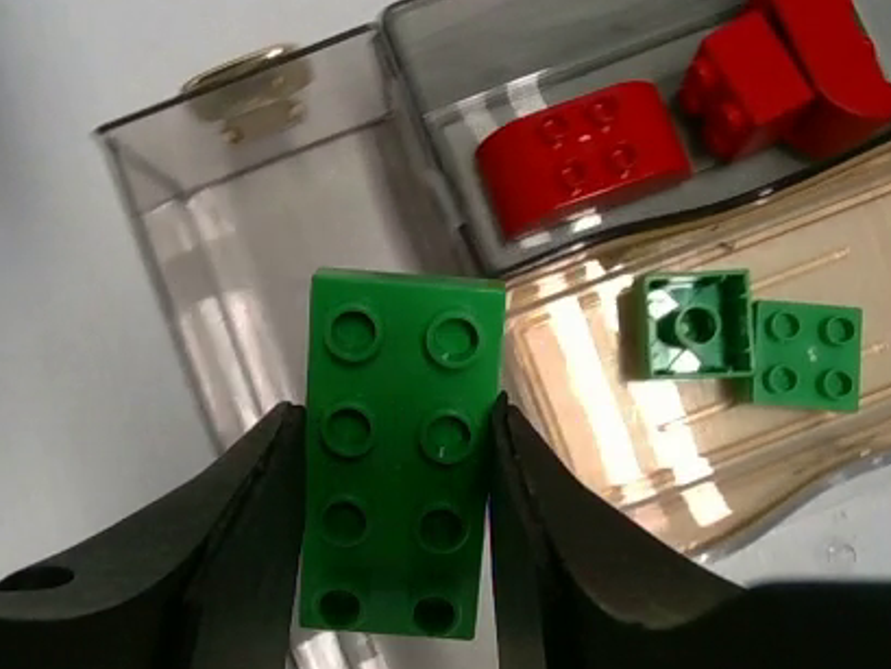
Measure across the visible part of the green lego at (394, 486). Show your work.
Real size ≈ 6.1 cm
Endpoints: (384, 633), (409, 277)
Size in the image = √((409 − 384)² + (633 − 277)²) = 357 px
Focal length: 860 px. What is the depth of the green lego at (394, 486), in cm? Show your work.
Depth = focal length × real size ÷ size in the image = 860 × 6.1 ÷ 357 = 14.7 cm
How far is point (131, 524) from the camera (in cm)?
9.3
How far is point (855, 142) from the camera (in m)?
0.252
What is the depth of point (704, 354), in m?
0.259
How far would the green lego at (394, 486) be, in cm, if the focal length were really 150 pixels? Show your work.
Depth = focal length × real size ÷ size in the image = 150 × 6.1 ÷ 357 = 2.6 cm
